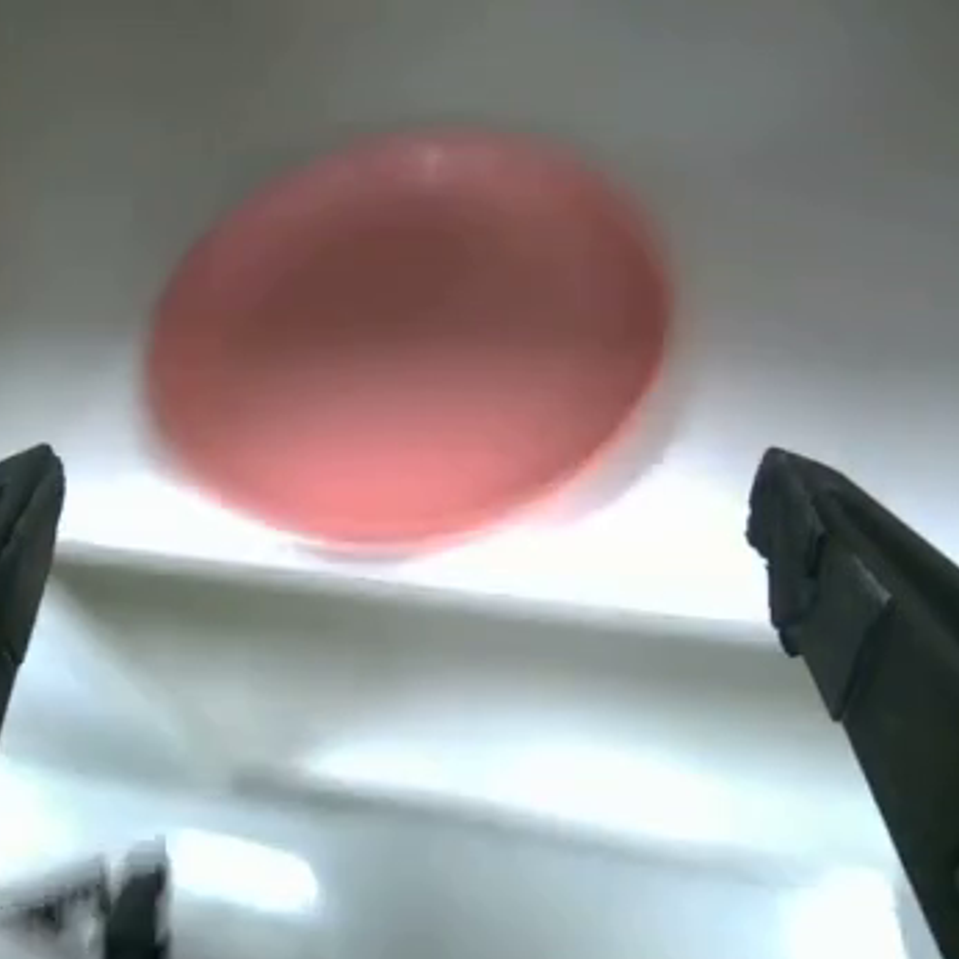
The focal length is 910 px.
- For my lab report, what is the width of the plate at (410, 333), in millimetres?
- 160 mm
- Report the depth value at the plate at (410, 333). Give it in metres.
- 0.279 m
